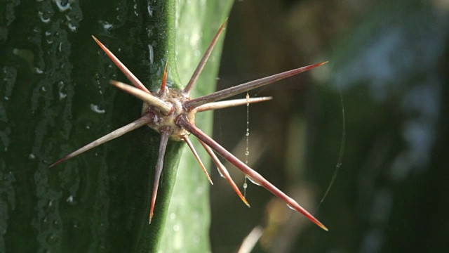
is the camera less than 20 centimetres away from the spine radiating from stem @ [245, 169]
Reply YES or NO. YES
distance camera the thorn cluster @ [182, 124]
Answer in centimeters. Just the number. 11.8
Estimate the camera's range to the spot at pixel [102, 23]. Answer in centimeters. Just the number. 12.2
How far is the spot at pixel [27, 102] located from the spine radiating from stem @ [245, 169]? Answer in centimeters. Just the number. 2.9
